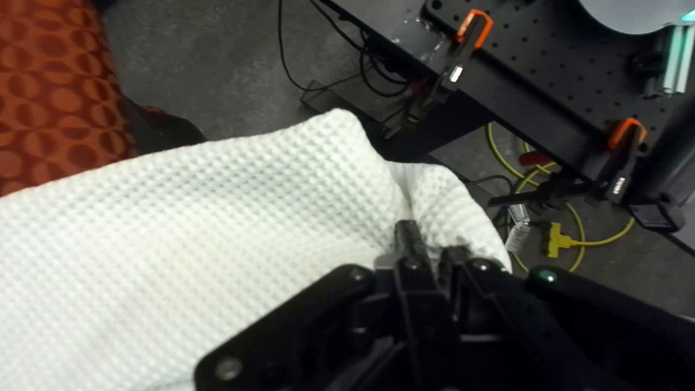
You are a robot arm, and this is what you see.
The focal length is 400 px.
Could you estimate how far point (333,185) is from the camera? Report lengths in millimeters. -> Around 169 mm.
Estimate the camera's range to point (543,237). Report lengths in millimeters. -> Around 1229 mm.
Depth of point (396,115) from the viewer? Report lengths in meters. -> Around 1.159 m.
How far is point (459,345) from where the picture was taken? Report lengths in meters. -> Around 0.084 m.
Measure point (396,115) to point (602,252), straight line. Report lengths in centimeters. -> Around 79.1 cm.
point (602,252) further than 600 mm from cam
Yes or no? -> Yes.
